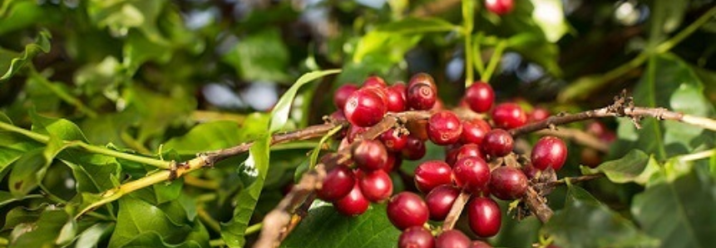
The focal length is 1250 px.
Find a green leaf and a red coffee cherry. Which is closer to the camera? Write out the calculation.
Green leaf: at (417, 26), depth ≈ 55.1 cm
Red coffee cherry: at (365, 107), depth ≈ 41.1 cm
Depths: 41.1 < 55.1
Closer to the camera: red coffee cherry
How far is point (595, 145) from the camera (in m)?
0.54
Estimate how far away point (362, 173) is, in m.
0.41
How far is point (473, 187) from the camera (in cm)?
40.4
